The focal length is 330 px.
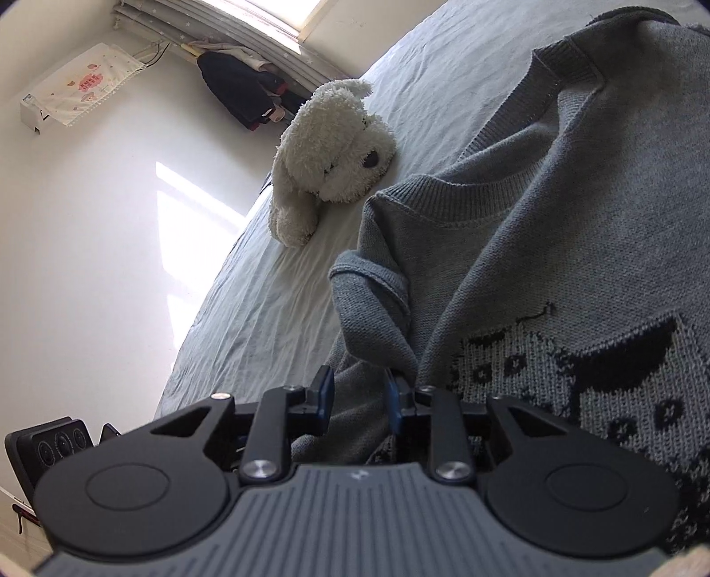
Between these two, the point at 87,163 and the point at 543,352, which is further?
the point at 87,163

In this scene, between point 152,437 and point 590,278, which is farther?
point 590,278

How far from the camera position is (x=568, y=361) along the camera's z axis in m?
0.093

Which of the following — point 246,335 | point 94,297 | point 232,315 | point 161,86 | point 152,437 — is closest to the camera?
point 152,437

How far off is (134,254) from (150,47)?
1.774m

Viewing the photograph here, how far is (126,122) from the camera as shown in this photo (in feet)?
4.959

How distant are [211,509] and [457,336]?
0.355ft

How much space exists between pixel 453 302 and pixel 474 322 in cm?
1.2

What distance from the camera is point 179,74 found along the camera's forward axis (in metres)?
1.802

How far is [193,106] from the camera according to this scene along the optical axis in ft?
6.087

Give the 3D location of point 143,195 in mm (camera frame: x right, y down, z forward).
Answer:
(-1232, -568, 1556)

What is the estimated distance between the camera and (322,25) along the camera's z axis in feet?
5.507

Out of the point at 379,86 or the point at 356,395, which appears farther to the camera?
the point at 379,86

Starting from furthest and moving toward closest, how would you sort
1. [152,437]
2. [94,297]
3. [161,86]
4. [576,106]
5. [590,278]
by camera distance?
[161,86]
[94,297]
[576,106]
[590,278]
[152,437]

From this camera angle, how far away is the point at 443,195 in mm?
164

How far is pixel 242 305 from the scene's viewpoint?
1.727 feet

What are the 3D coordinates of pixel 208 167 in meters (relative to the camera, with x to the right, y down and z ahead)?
(-0.964, -0.819, 1.877)

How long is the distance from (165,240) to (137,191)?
365mm

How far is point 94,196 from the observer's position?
1.337 m

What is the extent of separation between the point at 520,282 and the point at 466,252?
0.030m

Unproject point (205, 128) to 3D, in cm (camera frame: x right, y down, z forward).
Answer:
(-104.7, -114.0, 189.8)

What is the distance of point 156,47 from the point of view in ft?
5.462

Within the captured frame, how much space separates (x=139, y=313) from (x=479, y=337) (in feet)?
5.722
